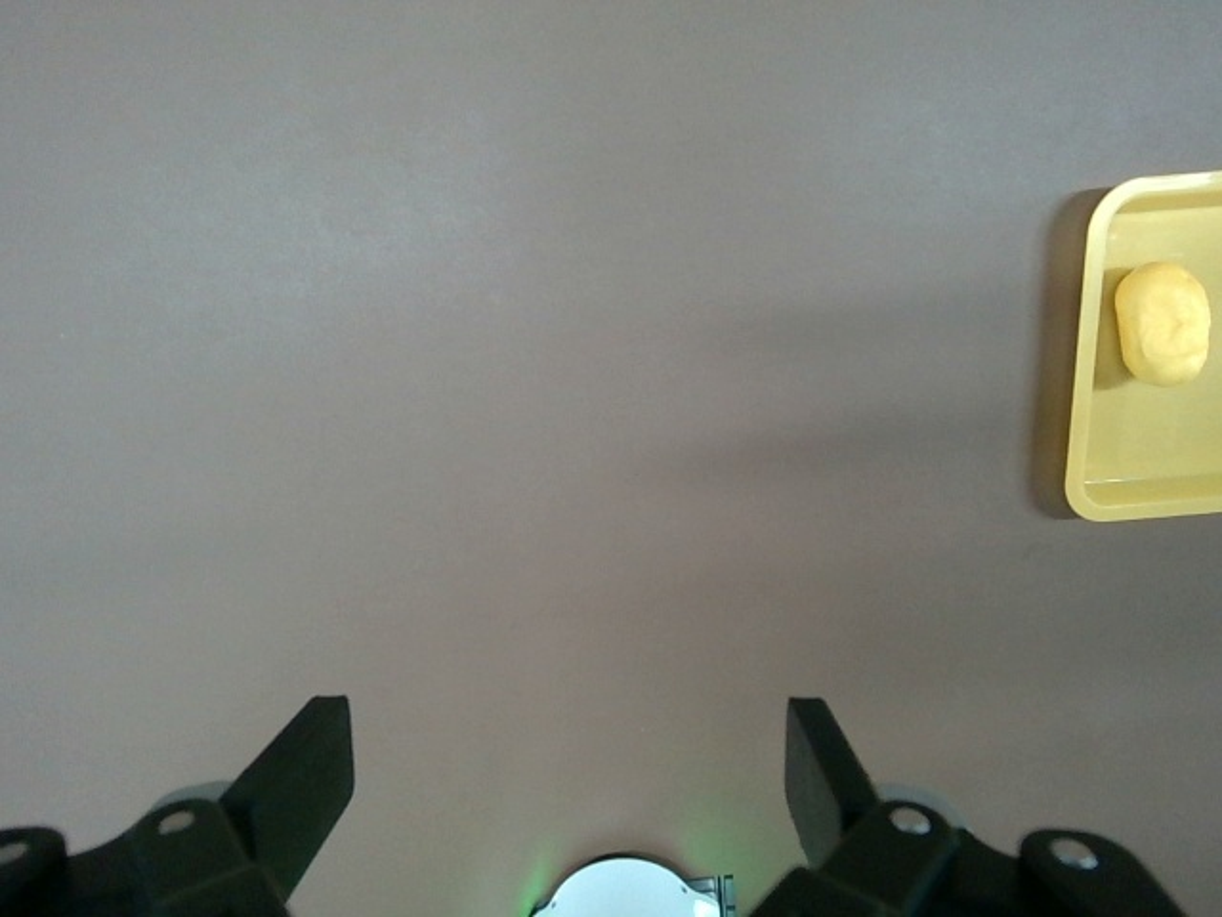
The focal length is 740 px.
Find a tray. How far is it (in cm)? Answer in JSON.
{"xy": [1142, 440], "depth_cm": 59.7}
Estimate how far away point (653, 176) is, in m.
0.53
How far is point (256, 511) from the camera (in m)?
0.58
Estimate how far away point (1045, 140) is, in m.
0.54
